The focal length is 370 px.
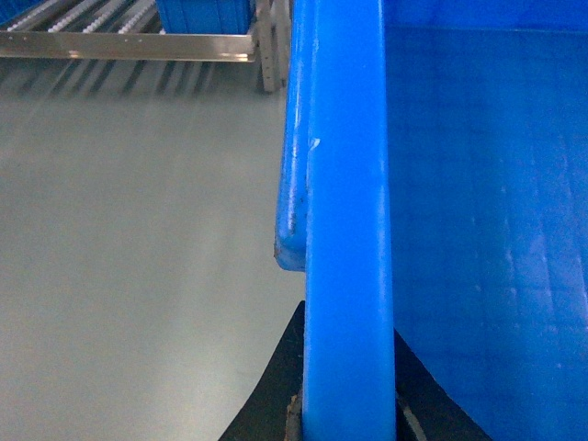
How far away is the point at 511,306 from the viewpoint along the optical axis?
8.55 inches

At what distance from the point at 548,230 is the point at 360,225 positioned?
0.720 ft

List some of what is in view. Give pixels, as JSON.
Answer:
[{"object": "grey roller-rail shelf", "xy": [128, 41]}]

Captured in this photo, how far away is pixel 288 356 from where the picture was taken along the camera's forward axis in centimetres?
7.7

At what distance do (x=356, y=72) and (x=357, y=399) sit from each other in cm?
6.2

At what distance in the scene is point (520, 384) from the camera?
0.699 ft

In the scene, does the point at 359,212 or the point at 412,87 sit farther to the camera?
the point at 412,87

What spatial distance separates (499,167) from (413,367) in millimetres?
207

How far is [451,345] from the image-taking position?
0.21 m

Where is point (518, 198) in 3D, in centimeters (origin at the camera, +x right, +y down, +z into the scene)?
(13.8, -1.9, 23.6)

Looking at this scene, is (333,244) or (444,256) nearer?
(333,244)

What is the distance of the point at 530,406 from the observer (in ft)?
0.69

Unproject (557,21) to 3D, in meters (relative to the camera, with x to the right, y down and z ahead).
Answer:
(0.197, -0.162, 0.288)

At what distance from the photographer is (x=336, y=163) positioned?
0.07 metres

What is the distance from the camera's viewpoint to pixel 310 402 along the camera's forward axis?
0.206 ft

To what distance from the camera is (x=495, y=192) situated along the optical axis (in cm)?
23.6

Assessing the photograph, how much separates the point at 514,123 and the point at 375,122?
0.728ft
